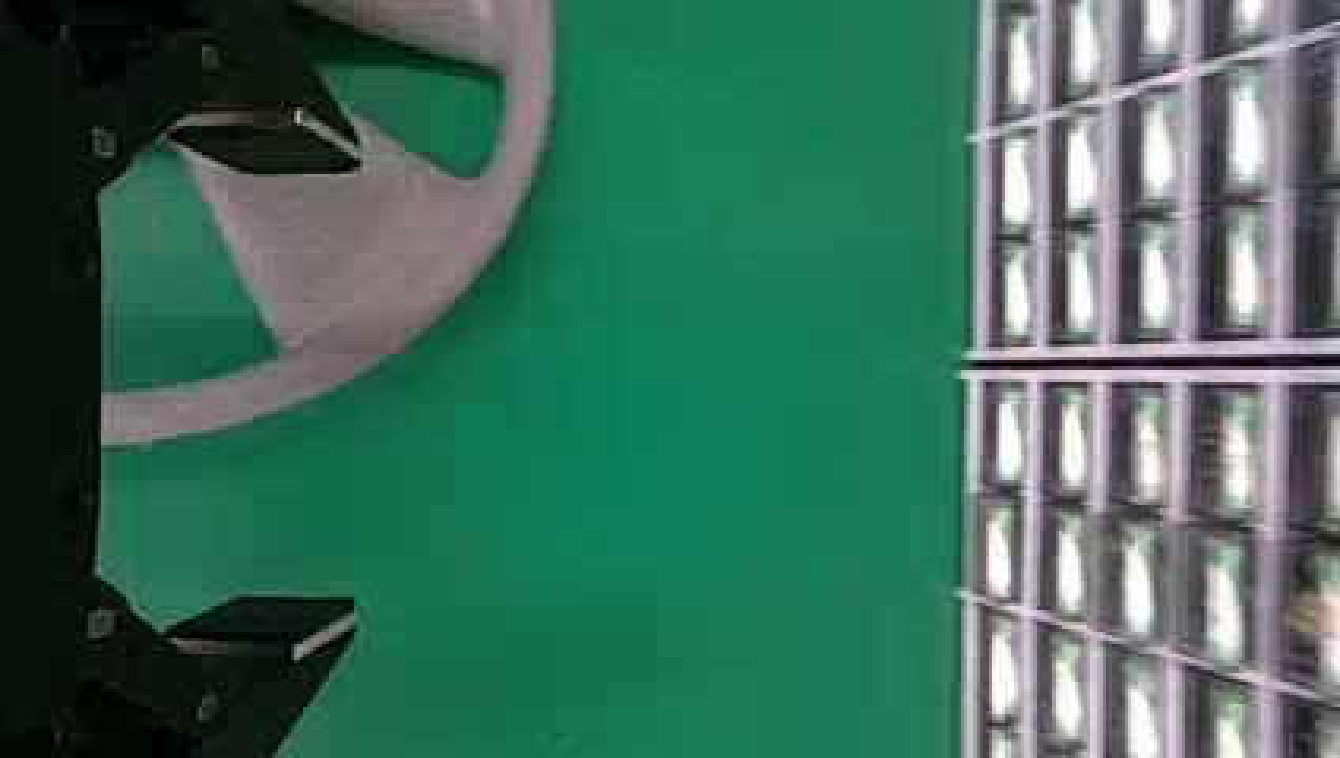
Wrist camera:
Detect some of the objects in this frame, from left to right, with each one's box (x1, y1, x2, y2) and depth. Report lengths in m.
- gray plastic wheel: [101, 0, 553, 445]; 0.306 m
- gray compartment grid tray: [961, 370, 1340, 758]; 0.352 m
- gray compartment grid tray: [967, 0, 1340, 360]; 0.357 m

